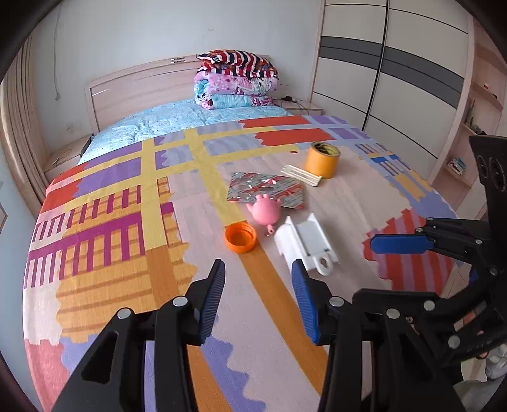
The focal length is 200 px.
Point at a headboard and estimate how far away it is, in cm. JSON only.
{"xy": [136, 89], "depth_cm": 117.8}
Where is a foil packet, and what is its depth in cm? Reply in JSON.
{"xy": [269, 187], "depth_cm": 23.8}
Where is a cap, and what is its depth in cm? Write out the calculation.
Position in the image: (240, 237)
Edges: (224, 241), (256, 234)
Size in pixels = √((256 - 224)² + (241 - 234)²) = 33 px
Real size ≈ 3.2 cm
Distance = focal length × real size / size in pixels = 200 × 3.2 / 33 = 19.4 cm
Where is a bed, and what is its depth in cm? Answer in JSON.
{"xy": [127, 222], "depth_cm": 19.2}
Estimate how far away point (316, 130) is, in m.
0.413
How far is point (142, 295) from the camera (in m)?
0.141
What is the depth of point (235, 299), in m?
0.153
